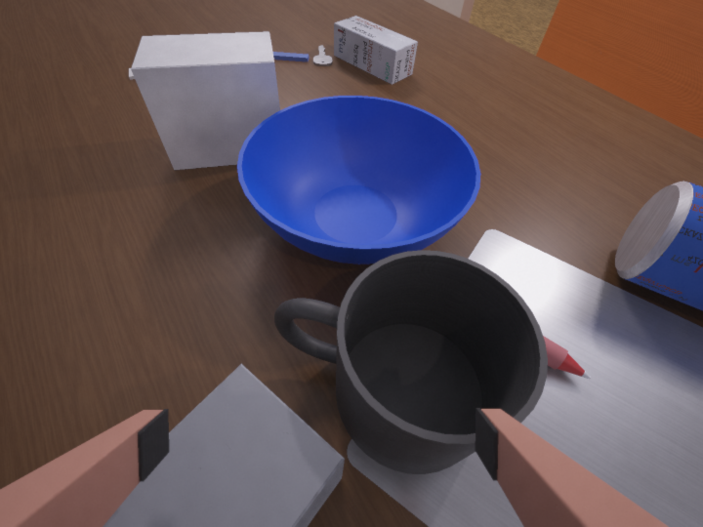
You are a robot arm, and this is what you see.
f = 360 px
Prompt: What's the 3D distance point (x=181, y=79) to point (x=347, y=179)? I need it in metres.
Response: 0.15

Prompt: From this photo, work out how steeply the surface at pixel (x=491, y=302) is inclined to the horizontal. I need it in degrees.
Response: 90

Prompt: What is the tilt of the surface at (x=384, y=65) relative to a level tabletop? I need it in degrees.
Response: 90

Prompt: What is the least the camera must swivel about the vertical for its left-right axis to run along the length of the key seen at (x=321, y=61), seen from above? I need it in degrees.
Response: 86

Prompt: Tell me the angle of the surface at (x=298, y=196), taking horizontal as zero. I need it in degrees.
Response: 36

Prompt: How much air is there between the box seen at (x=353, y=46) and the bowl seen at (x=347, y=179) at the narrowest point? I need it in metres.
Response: 0.15

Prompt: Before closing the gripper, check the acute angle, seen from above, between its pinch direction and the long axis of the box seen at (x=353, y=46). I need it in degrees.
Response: 45

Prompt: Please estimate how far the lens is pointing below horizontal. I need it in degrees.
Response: 53

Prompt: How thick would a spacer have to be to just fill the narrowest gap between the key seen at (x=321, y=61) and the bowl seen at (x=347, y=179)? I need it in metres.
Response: 0.19

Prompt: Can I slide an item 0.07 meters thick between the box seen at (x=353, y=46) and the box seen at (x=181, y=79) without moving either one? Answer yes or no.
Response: yes

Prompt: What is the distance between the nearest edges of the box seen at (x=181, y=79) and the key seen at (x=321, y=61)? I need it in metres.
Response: 0.15

